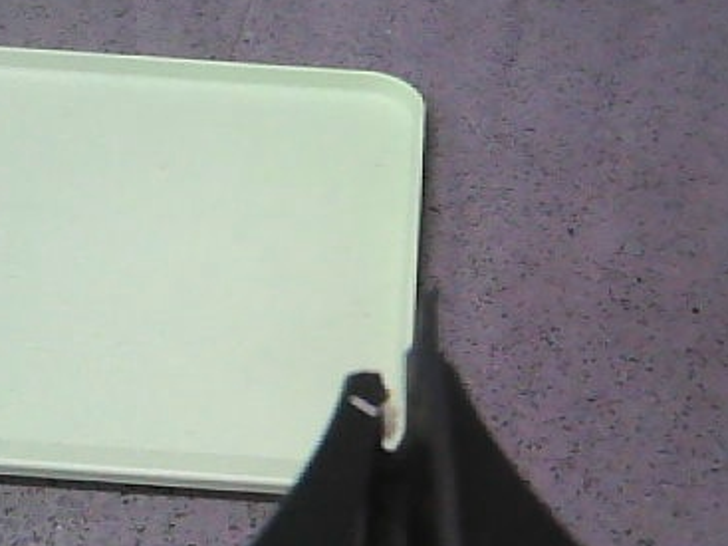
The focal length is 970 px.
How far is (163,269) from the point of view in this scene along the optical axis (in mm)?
421

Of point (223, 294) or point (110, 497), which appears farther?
point (223, 294)

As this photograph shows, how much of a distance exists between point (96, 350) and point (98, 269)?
4.5 cm

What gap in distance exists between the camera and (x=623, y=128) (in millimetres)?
505

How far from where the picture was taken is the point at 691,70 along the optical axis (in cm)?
54.9

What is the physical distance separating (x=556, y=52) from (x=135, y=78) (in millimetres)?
240

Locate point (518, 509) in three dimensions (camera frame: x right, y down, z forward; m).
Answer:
(0.013, 0.020, 0.084)

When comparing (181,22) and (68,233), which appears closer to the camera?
(68,233)

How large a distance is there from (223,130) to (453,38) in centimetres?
16.0

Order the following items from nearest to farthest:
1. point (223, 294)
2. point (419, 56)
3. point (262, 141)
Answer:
point (223, 294) → point (262, 141) → point (419, 56)

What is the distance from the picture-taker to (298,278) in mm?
419

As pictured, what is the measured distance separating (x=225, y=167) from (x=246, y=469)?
0.17 meters

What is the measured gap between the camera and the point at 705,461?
1.175 feet

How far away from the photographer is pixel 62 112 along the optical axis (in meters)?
0.50

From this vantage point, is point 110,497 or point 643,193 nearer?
point 110,497

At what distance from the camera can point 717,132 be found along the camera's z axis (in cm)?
50.5

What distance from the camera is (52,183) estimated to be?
46.0cm

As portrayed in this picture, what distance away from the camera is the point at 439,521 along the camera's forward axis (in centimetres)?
8.3

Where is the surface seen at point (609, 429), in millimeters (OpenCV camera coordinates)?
(91, 57, 367)

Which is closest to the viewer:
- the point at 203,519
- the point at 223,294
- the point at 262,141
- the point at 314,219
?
the point at 203,519

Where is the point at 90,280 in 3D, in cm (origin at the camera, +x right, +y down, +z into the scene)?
(-11.4, 0.3, 41.5)

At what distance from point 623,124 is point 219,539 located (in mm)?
303

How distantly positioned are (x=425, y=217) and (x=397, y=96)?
9.2 cm
